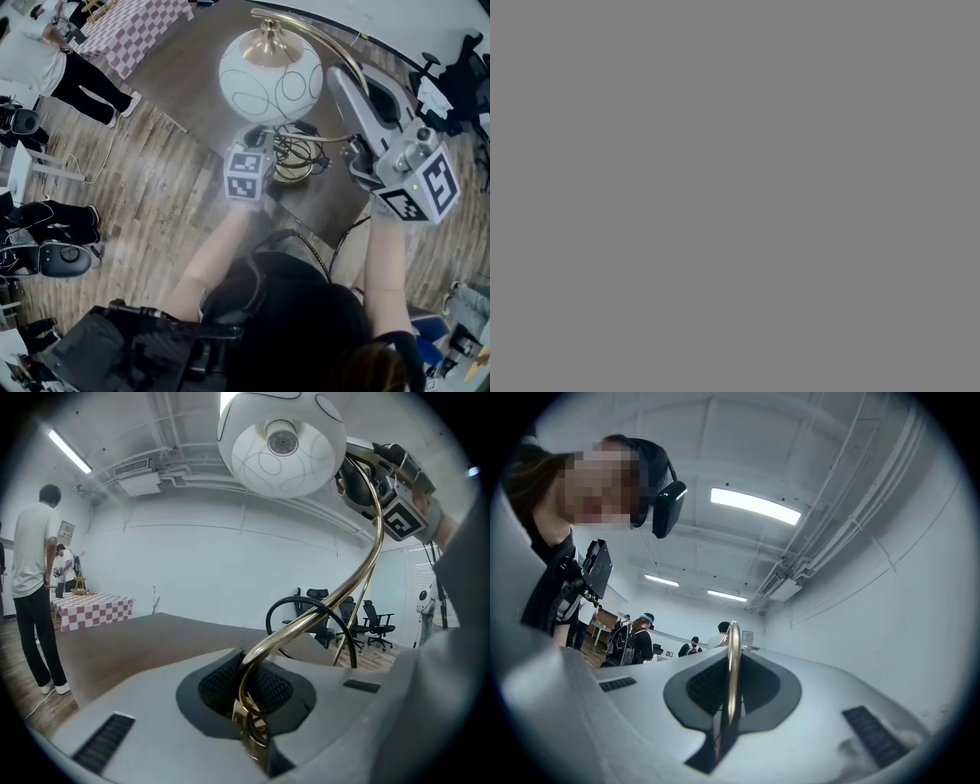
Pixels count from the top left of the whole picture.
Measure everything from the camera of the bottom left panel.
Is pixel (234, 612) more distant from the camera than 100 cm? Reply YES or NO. YES
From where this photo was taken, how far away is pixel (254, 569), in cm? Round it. 199 cm, roughly.
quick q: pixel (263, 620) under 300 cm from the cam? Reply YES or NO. YES
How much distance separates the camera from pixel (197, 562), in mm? Roughly 1864 mm.
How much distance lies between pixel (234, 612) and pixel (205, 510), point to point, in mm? Roughly 1971 mm.
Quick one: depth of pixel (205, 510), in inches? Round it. The depth is 74 in.
